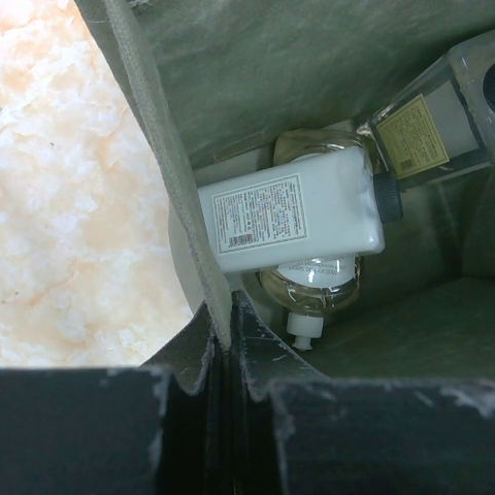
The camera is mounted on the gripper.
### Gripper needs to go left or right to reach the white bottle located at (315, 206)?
Right

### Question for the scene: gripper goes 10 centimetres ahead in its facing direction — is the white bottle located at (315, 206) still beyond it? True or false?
True

